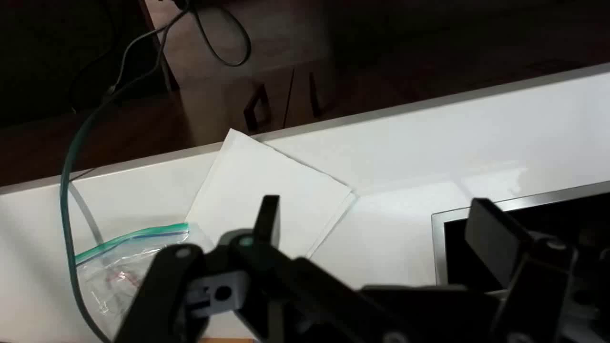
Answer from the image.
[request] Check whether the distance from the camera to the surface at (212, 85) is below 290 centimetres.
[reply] yes
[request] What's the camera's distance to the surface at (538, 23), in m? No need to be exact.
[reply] approx. 0.85 metres
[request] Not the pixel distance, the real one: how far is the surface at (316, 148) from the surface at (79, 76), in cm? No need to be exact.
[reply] approx. 117 centimetres
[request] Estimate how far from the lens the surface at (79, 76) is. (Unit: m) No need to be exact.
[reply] approx. 1.23 metres
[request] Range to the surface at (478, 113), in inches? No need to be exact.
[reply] approx. 17 inches
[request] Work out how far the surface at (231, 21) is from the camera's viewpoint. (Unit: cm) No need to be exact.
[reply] approx. 117 centimetres
